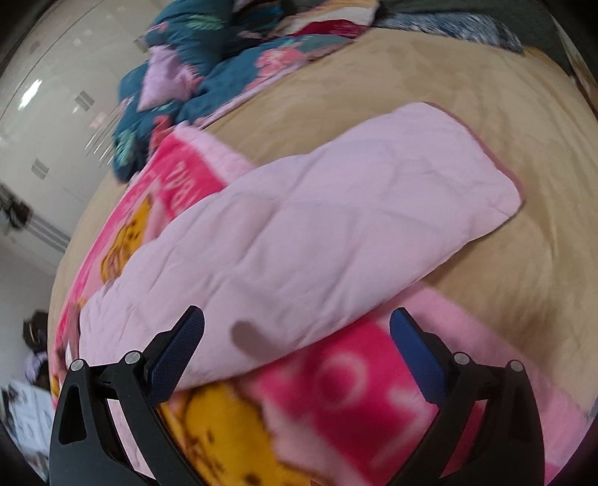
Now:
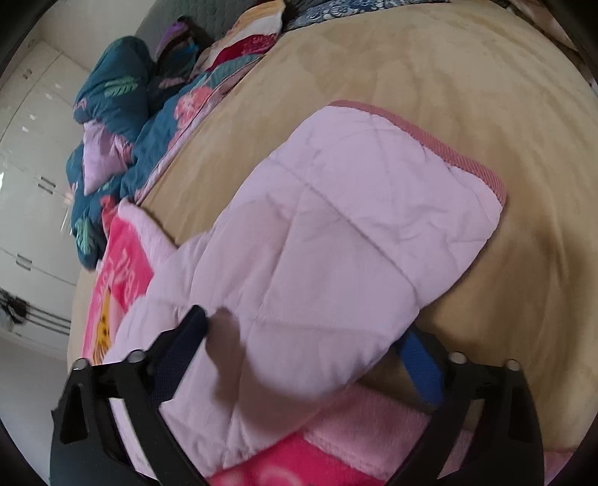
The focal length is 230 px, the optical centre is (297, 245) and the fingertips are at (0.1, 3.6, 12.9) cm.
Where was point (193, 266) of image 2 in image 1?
[302, 172]
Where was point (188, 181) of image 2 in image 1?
[271, 120]
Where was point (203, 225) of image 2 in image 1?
[294, 152]
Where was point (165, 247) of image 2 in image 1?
[244, 162]
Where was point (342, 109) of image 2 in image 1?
[433, 108]
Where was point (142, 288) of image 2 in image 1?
[207, 192]
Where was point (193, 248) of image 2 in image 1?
[297, 161]
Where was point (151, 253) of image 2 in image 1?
[224, 166]
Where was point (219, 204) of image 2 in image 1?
[316, 141]
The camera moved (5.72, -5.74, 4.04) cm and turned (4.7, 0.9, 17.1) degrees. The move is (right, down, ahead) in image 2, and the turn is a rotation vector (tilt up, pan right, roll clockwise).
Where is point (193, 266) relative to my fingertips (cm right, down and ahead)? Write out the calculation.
Same point in image 1: (302, 172)
Lens distortion: too large to triangulate
Depth: about 15.0 cm
Right of the camera: about -7.3 cm
Down from the camera: about 1.5 cm
From the fingertips = (right, down, depth) - fingertips = (-7.3, 1.5, 15.0) - (0.1, 3.6, 12.9) = (-7.4, -2.1, 2.1) cm
Between the fingers? no
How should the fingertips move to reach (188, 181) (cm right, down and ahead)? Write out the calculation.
Same point in image 1: (271, 120)
Lens distortion: too large to triangulate
Depth: about 28.6 cm
Right of the camera: about -15.1 cm
Down from the camera: about -8.9 cm
From the fingertips = (right, down, depth) - fingertips = (-15.1, -8.9, 28.6) - (0.1, 3.6, 12.9) = (-15.2, -12.5, 15.7) cm
Between the fingers? no
